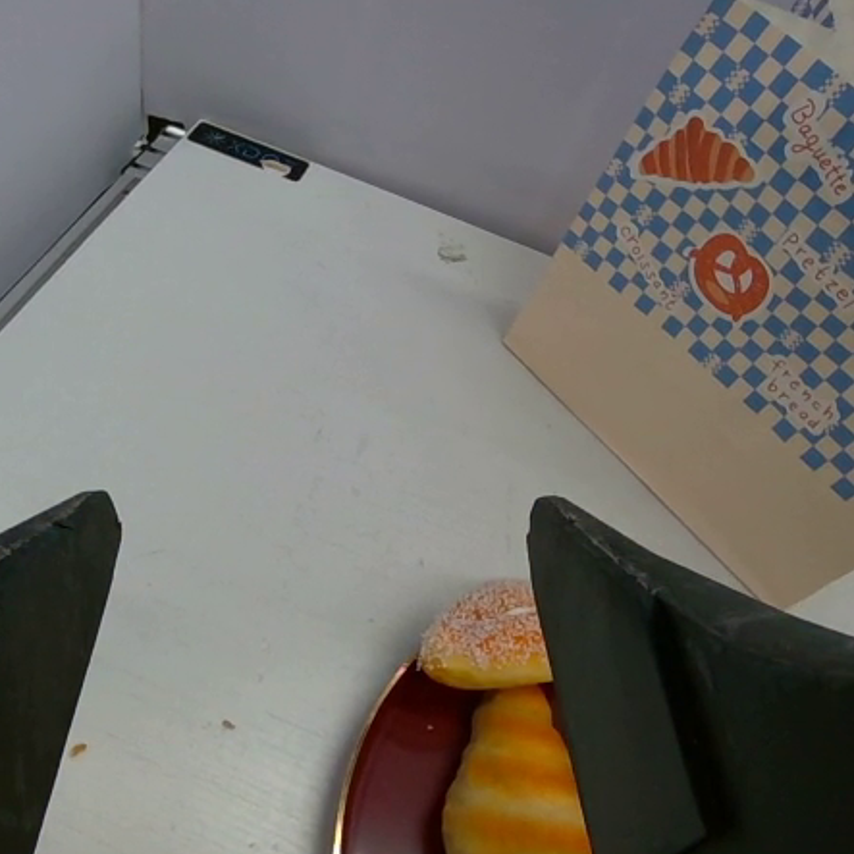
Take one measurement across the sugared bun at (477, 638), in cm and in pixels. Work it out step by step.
Actual size ≈ 4.8 cm
Endpoints: (468, 595), (489, 689)
Size in pixels = √((489 − 468)² + (689 − 595)²) = 96 px
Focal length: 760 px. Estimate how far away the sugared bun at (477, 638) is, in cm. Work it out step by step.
Distance from the camera = focal length × actual size / size in pixels = 760 × 4.8 / 96 = 38.0 cm
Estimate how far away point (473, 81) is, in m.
0.61
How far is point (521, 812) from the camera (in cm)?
35.3
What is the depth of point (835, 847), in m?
0.06
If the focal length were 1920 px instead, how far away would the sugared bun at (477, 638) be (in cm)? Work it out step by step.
Distance from the camera = focal length × actual size / size in pixels = 1920 × 4.8 / 96 = 96.0 cm
